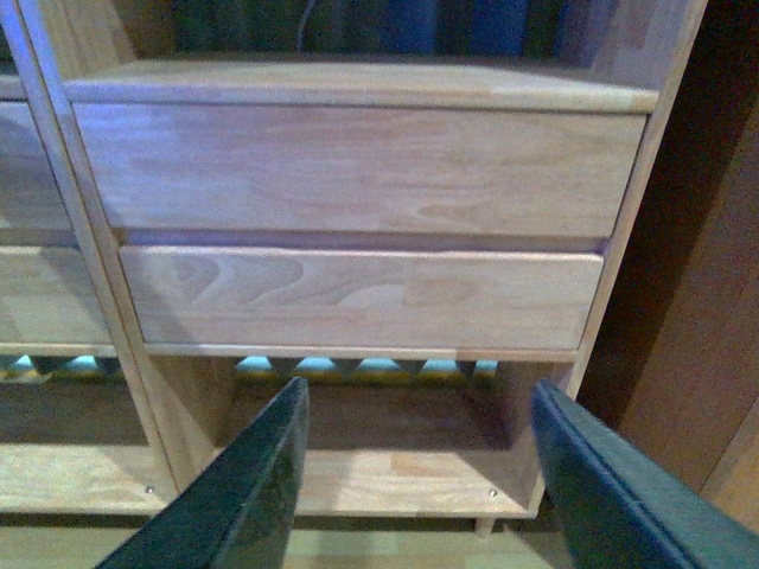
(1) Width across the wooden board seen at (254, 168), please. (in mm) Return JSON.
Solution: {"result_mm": 122}
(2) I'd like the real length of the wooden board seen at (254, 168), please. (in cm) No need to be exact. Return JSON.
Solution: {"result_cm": 53}
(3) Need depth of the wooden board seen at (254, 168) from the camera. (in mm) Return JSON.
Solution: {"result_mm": 463}
